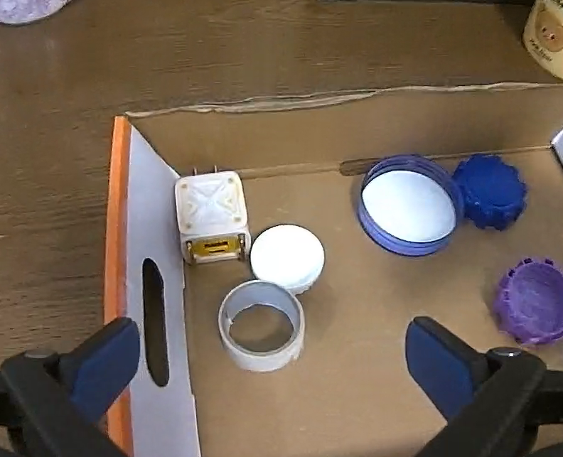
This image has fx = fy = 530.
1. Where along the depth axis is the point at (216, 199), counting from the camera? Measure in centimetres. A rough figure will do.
Depth: 30 cm.
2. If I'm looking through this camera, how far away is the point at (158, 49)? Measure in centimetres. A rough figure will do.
42 cm.
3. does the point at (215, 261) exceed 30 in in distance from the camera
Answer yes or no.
No.
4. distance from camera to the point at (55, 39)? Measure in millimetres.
431 mm.
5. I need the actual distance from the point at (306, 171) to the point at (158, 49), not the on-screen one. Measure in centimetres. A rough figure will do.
Roughly 18 cm.
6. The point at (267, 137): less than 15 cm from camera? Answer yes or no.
No.
